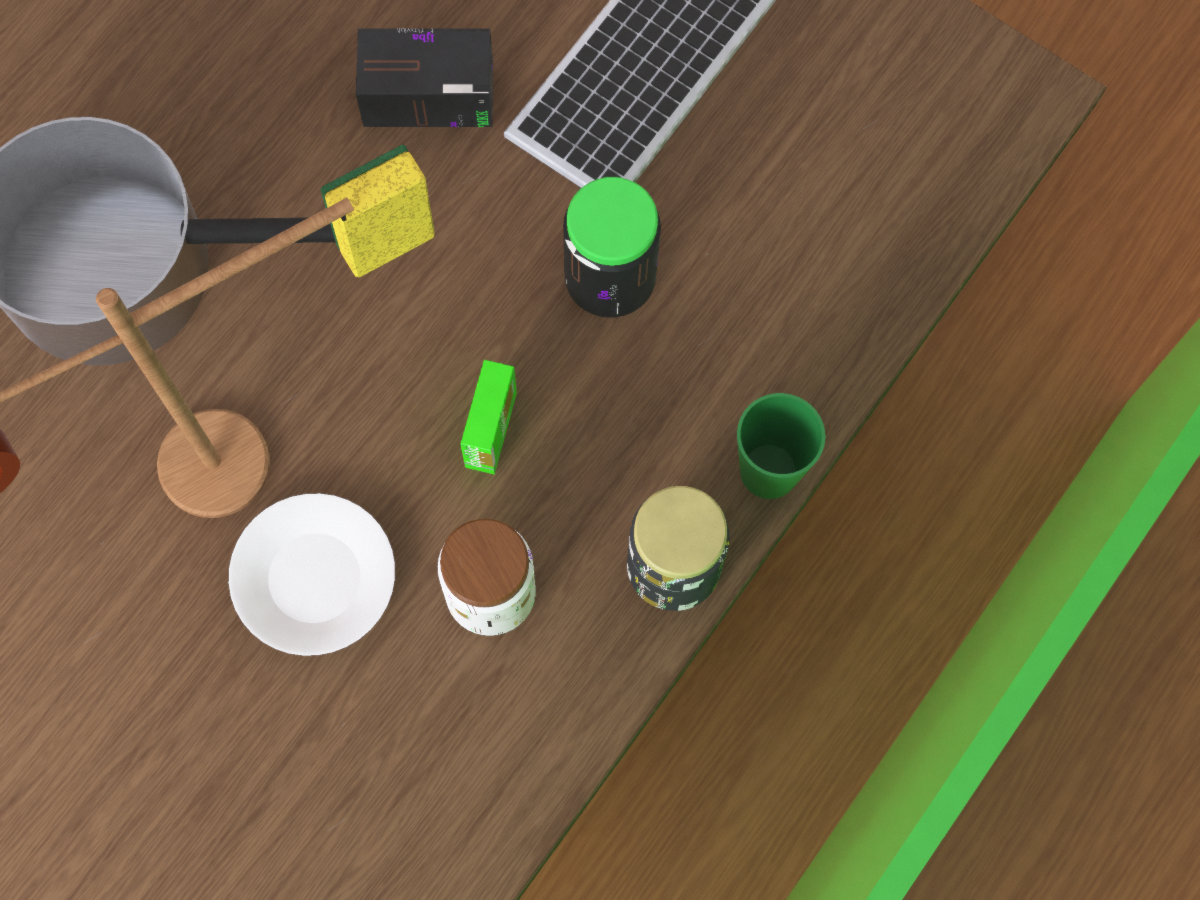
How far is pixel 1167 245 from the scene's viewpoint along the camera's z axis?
2.49m

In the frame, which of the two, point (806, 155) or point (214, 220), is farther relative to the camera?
point (806, 155)

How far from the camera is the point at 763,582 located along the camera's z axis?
235.4 centimetres

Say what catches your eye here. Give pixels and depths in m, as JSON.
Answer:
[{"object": "cup", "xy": [778, 443], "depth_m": 1.752}, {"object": "box", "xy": [425, 77], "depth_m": 1.793}]

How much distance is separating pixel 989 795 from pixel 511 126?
1.01 m

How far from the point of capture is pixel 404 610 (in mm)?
1715

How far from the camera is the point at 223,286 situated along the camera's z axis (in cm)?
180.4

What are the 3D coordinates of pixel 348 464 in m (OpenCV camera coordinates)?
(-0.230, 0.013, 1.754)

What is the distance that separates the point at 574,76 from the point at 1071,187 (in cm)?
92.2

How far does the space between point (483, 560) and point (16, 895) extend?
0.50 meters

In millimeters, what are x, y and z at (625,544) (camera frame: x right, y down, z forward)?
(23, 86, 1735)

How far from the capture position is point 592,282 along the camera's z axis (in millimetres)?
1717

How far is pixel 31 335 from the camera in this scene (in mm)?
1740

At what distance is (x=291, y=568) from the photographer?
1721 mm

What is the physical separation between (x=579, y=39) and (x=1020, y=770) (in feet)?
3.38

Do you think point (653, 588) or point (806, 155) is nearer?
point (653, 588)

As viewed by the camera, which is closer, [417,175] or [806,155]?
[417,175]

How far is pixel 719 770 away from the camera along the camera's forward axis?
2287 millimetres
